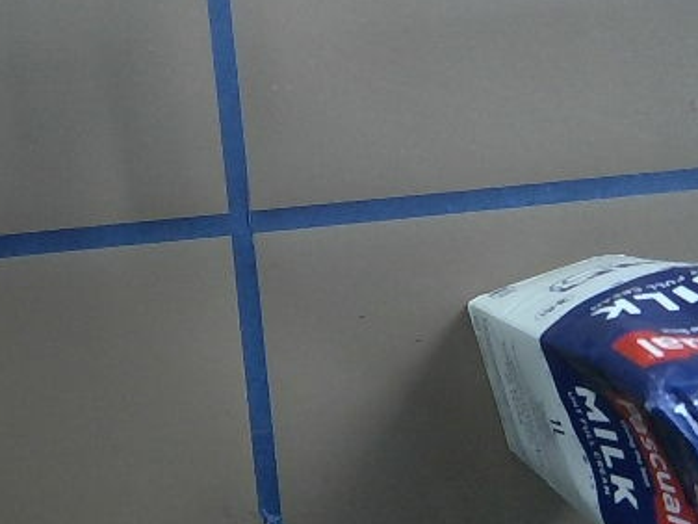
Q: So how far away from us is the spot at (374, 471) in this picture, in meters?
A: 0.388
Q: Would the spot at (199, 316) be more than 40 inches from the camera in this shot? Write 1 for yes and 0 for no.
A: 0
